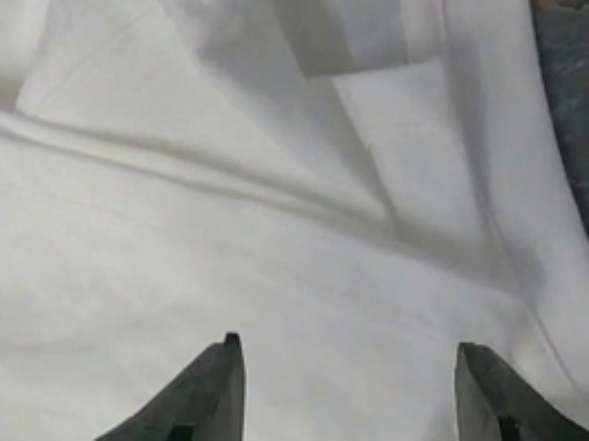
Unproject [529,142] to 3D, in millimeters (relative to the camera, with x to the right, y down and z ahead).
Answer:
(57, -19, 210)

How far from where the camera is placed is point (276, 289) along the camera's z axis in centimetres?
23.1

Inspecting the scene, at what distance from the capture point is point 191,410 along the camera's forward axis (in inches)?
4.35

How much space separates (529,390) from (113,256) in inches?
6.08

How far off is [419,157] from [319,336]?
0.175 feet

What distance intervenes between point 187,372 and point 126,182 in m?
0.117

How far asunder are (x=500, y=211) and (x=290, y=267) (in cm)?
5.6

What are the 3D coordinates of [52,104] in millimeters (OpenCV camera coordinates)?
(-63, -31, 236)

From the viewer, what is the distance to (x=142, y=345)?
24.8 cm

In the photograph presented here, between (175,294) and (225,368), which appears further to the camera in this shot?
(175,294)

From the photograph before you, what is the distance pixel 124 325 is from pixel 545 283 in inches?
4.59

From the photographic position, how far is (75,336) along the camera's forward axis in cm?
25.5

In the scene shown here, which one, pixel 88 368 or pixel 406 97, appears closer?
pixel 406 97

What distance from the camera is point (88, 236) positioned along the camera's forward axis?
24.7 cm

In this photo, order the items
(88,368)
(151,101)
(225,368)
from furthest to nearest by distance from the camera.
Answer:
(88,368), (151,101), (225,368)

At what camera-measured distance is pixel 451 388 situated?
0.708 feet

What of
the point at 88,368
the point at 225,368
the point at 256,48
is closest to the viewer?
the point at 225,368

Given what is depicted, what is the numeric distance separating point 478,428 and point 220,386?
3.6cm

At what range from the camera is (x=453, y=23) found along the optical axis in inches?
8.48

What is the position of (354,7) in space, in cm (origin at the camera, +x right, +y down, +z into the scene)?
(1.6, -5.5, 22.7)

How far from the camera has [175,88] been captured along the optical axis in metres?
0.225

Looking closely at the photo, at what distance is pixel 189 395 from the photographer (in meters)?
0.117

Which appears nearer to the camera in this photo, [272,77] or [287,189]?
[272,77]
